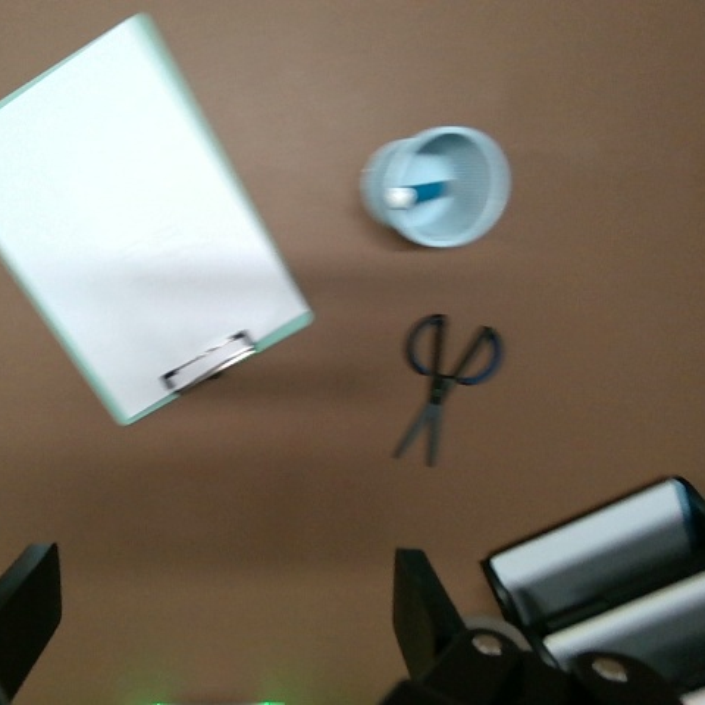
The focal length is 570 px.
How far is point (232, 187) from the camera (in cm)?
52.0
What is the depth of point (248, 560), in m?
0.63
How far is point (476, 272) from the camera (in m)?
0.55
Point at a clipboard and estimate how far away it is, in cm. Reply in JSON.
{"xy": [94, 176], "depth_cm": 51.1}
